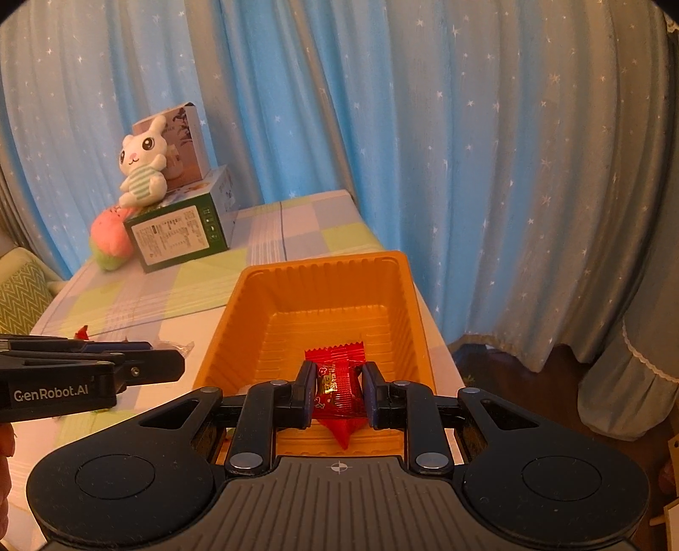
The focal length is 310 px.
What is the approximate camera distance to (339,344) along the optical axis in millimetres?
378

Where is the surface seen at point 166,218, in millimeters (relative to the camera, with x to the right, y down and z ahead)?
(-333, -146, 545)

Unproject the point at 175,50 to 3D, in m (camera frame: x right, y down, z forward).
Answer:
(-0.459, -0.690, 0.615)

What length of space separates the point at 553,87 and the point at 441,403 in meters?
0.920

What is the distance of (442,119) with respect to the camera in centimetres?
66.6

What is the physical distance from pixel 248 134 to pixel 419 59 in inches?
18.88

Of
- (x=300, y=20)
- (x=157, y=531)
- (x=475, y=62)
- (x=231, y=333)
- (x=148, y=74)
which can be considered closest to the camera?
(x=157, y=531)

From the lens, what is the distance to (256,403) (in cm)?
8.2

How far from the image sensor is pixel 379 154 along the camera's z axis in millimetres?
797

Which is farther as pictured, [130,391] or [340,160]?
[340,160]

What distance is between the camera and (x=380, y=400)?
0.319 ft

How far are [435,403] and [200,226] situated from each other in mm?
590

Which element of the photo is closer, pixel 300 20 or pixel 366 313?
pixel 366 313

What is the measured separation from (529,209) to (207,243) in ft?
2.885

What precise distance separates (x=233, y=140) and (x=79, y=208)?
2.750 feet

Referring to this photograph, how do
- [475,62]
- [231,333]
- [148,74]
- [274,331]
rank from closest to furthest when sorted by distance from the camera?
[231,333]
[274,331]
[475,62]
[148,74]

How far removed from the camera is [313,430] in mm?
290

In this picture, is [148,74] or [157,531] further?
[148,74]

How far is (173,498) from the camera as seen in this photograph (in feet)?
0.138

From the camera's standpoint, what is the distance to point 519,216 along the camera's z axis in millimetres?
839

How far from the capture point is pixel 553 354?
3.727 feet

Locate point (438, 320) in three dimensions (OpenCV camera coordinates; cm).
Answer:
(35.3, 9.6, 108.1)

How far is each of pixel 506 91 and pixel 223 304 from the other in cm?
82.2
